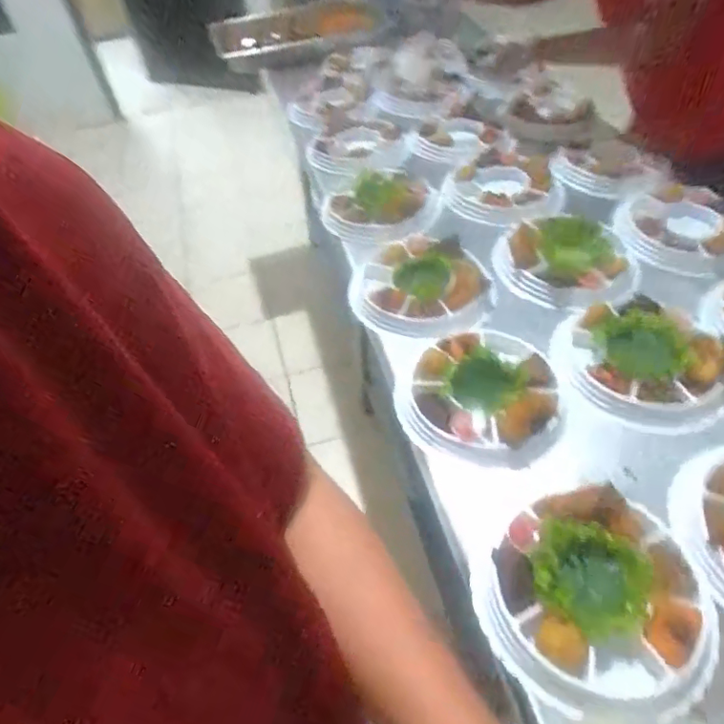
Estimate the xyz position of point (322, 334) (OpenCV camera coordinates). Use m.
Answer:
(-0.163, -0.112, 2.200)

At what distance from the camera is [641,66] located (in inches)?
40.76

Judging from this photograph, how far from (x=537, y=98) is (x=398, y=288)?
2.539 ft

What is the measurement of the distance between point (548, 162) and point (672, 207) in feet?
0.830

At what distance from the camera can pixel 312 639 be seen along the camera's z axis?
0.260m

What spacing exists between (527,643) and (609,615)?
0.087 m

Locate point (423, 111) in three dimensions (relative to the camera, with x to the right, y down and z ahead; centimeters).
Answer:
(15.1, -61.5, 131.0)

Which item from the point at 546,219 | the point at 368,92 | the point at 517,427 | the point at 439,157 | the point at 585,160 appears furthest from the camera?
the point at 368,92

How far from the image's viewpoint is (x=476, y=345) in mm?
745

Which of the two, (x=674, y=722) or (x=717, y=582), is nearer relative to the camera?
(x=674, y=722)

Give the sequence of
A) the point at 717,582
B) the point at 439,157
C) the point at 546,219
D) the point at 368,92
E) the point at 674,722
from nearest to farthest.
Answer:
the point at 674,722 → the point at 717,582 → the point at 546,219 → the point at 439,157 → the point at 368,92

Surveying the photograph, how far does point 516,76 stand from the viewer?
1.189m

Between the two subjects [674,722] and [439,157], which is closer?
[674,722]

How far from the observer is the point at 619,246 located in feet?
2.916

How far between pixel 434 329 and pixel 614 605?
1.375ft

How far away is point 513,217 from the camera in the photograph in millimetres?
968

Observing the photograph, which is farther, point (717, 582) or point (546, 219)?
point (546, 219)

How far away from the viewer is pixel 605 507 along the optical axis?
0.557 m

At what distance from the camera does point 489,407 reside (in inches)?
27.11

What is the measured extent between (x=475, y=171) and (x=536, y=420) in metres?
0.596

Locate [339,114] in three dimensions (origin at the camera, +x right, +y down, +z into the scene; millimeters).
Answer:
(-54, -600, 1291)

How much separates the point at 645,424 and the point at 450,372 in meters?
0.256

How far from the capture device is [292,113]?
1.424 metres
